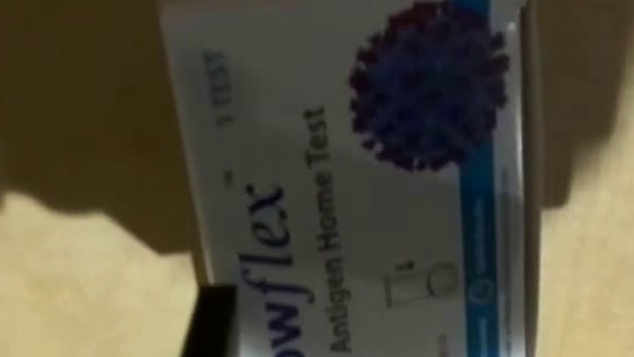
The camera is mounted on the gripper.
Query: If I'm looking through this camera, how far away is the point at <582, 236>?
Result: Roughly 20.7 centimetres
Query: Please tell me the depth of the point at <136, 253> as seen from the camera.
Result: Roughly 18.7 centimetres
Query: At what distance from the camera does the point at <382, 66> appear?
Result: Roughly 15.8 centimetres
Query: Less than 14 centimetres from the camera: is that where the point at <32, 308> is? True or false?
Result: False
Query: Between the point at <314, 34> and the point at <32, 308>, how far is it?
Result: Roughly 9.1 centimetres
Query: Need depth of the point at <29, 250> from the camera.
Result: Roughly 18.2 centimetres
